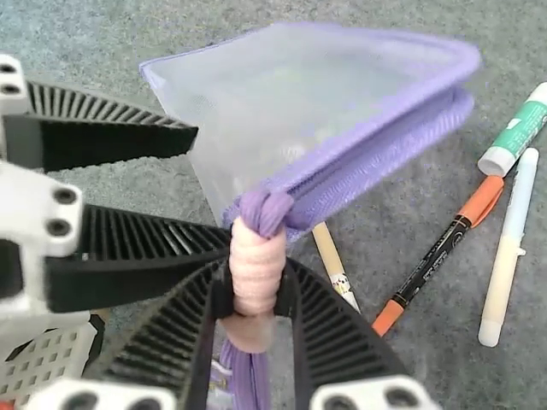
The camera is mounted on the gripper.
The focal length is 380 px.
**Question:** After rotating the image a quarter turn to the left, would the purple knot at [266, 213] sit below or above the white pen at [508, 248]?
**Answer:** Below.

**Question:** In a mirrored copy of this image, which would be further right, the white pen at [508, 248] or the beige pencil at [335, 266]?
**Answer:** The beige pencil.

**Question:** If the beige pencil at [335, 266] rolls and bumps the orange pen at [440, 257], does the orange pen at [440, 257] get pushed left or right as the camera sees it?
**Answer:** Right.

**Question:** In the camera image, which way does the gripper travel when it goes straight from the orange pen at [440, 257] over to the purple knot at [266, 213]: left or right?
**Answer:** Left.

